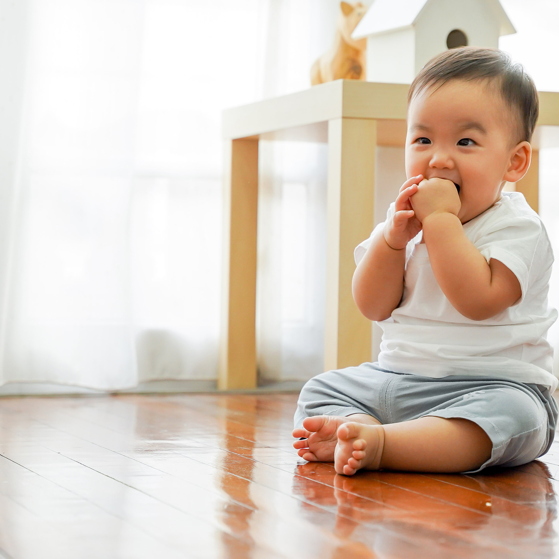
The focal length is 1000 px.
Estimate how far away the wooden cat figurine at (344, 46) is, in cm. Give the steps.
Opposite edges: (342, 1), (340, 78)
Real size ≈ 13.0 cm
Size in the image = √((342 - 340)² + (78 - 1)²) = 77 px
Distance = focal length · real size / size in the image = 1000 · 13.0 / 77 = 168.8 cm
